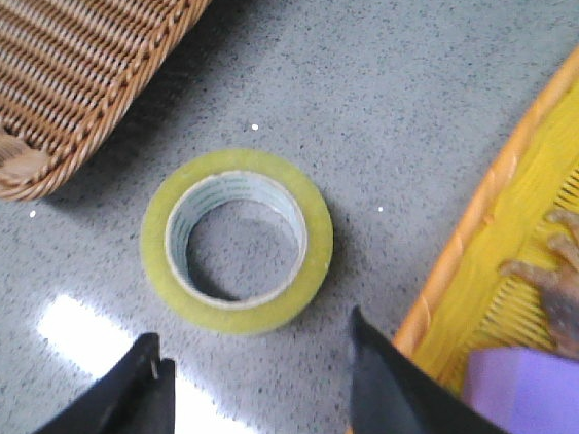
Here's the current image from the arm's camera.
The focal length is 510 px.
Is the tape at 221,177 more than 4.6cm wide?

yes

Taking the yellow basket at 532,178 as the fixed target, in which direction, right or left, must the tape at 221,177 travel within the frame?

right

